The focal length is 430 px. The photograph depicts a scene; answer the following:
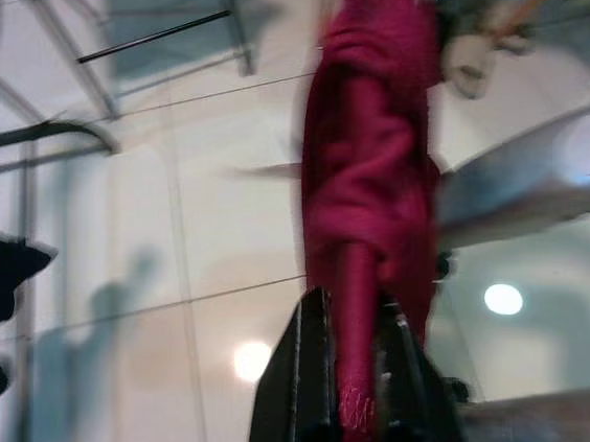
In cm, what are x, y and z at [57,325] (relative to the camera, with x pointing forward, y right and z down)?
(94.4, -52.9, 23.2)

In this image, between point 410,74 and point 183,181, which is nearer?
point 410,74

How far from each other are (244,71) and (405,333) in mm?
1219

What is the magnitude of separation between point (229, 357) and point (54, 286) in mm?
446

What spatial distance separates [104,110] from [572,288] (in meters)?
1.226

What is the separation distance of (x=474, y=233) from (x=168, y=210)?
2.544 feet

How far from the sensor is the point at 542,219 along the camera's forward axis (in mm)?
363

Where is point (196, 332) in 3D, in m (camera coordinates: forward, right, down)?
(0.907, -0.213, 0.239)

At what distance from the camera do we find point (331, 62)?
123 millimetres

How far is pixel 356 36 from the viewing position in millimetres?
124

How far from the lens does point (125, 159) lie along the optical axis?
43.13 inches

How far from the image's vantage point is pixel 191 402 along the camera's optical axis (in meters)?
0.858

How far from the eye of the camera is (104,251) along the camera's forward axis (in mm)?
1002

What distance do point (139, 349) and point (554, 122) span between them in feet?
2.826

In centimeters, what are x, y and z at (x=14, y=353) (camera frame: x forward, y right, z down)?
(91.1, -60.1, 28.4)

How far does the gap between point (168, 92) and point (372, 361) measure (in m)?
1.214

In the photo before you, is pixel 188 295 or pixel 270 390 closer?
pixel 270 390

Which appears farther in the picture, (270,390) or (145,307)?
(145,307)

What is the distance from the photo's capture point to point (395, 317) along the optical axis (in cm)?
8.3

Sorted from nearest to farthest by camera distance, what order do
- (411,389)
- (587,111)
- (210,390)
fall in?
(411,389) → (587,111) → (210,390)

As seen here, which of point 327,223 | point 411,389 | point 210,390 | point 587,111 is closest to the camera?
point 411,389

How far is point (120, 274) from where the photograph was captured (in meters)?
0.975

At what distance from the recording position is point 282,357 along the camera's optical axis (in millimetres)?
77
